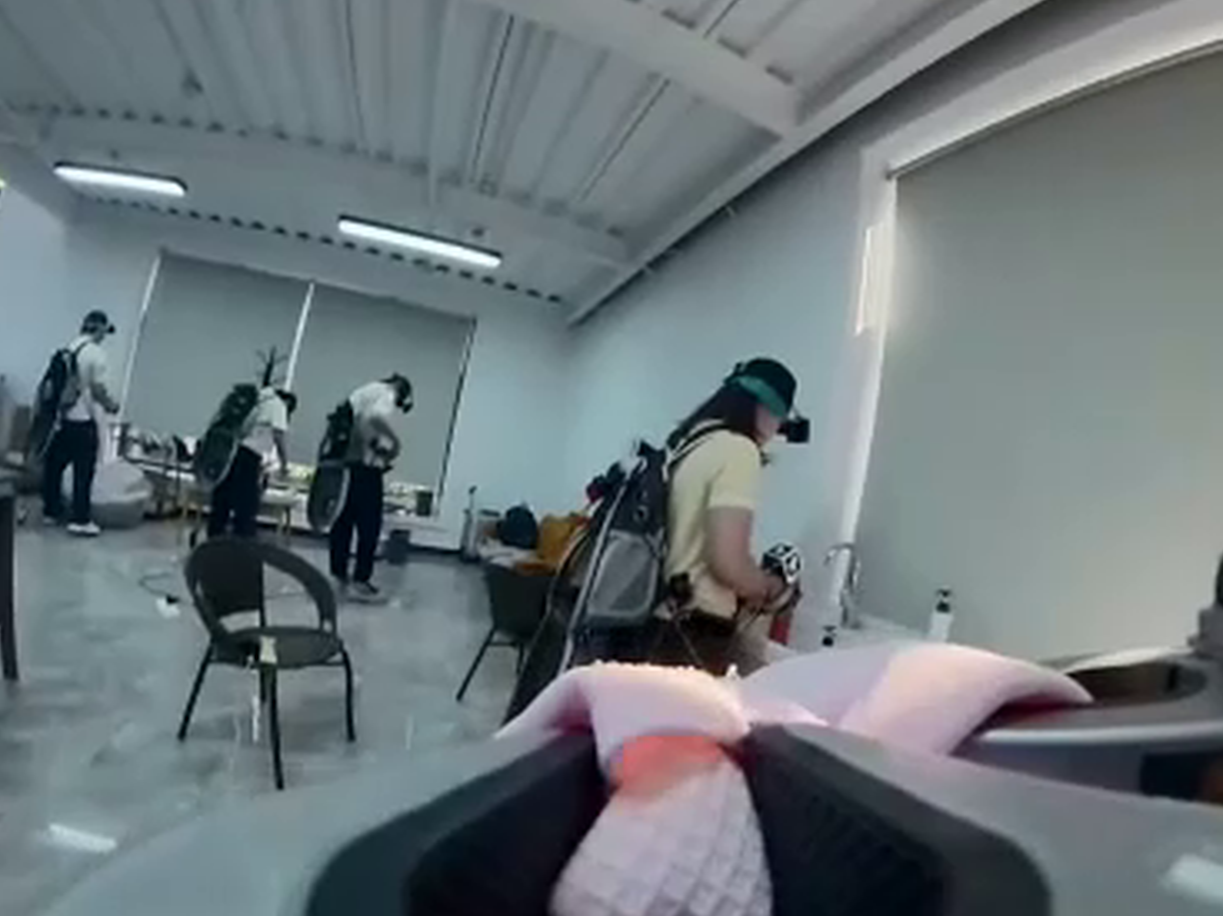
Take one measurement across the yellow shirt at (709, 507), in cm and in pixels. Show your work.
Actual size ≈ 39.4 cm
Edges: (692, 605), (724, 431)
Size in pixels = √((724 − 692)² + (605 − 431)²) = 177 px
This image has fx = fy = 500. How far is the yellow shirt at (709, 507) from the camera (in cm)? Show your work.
Distance from the camera = focal length × actual size ÷ size in pixels = 500 × 39.4 ÷ 177 = 111.3 cm
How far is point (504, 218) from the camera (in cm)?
315.3
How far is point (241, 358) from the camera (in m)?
3.625
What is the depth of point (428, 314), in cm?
422.9
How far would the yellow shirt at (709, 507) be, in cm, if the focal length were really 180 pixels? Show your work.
Distance from the camera = focal length × actual size ÷ size in pixels = 180 × 39.4 ÷ 177 = 40.1 cm
